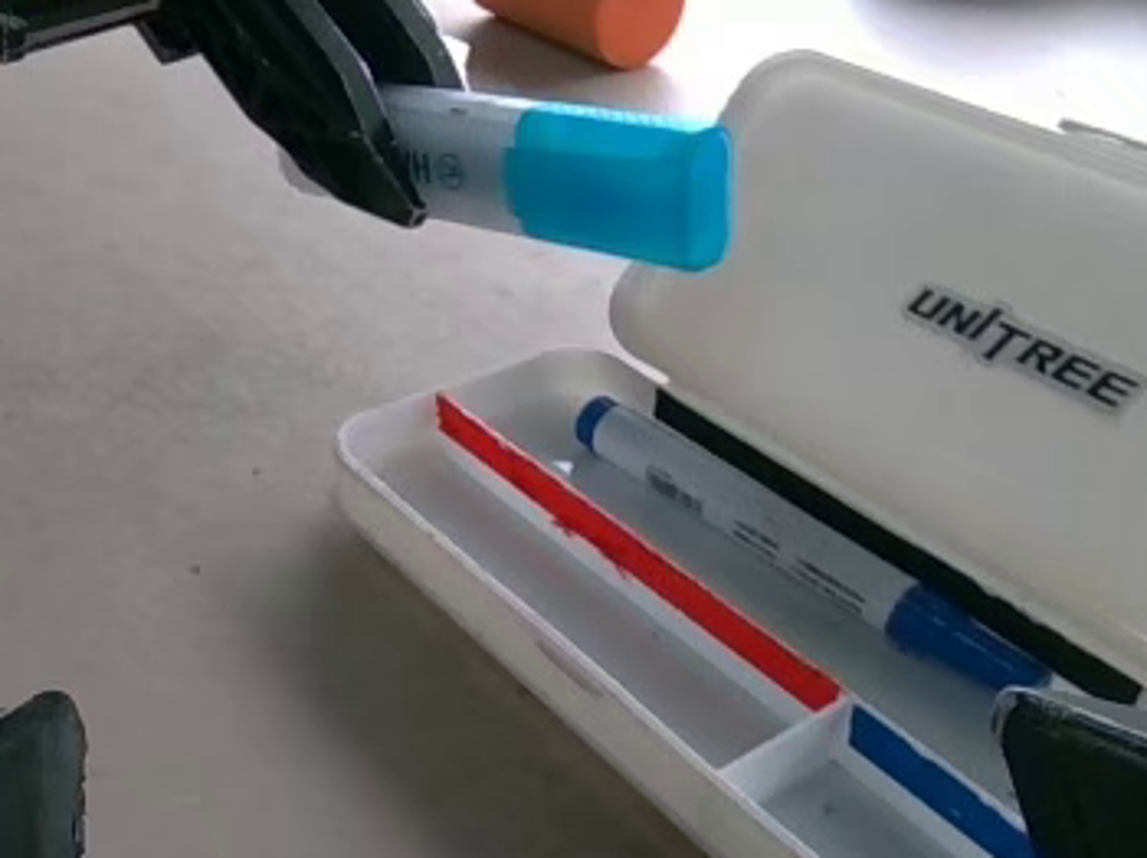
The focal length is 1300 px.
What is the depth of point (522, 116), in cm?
25.6
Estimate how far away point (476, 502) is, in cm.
31.2
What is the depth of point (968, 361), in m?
0.26
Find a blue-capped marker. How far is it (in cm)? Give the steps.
Pixel: (611, 181)
Edges: (546, 238), (563, 105)
Size in the image = sqrt((563 - 546)^2 + (238 - 105)^2) = 134 px
Physical size ≈ 2.6 cm
Distance from the camera = focal length * physical size / size in the image = 1300 * 2.6 / 134 = 25.2 cm
